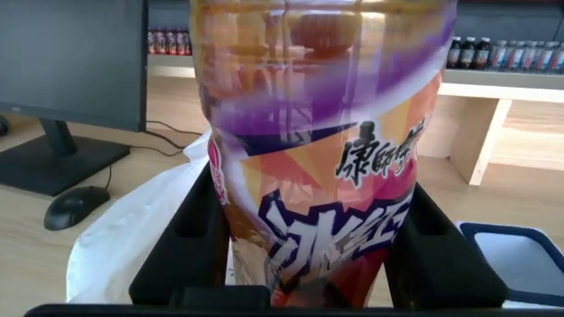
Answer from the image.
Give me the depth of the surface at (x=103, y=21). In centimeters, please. about 41.6 cm
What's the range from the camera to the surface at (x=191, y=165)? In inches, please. about 15.9 in
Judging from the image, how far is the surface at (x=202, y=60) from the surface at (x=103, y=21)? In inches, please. about 18.1 in
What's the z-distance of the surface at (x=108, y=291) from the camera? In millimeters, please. about 246 mm
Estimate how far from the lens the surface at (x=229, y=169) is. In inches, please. about 2.9 in
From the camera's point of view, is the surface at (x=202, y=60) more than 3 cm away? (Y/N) Y
